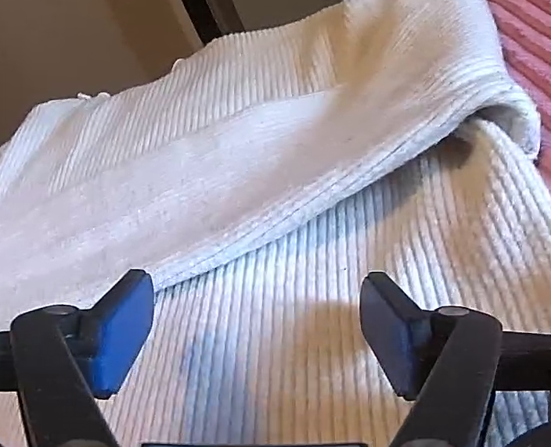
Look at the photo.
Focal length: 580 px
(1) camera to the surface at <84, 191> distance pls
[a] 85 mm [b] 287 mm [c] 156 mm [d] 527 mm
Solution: [b]
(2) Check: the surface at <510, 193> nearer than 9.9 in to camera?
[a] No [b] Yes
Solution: [b]
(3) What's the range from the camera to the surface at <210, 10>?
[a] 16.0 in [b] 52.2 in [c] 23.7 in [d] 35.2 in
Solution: [b]
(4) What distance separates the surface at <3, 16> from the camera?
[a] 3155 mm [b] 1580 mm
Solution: [b]
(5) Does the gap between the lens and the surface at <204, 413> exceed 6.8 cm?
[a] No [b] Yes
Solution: [b]
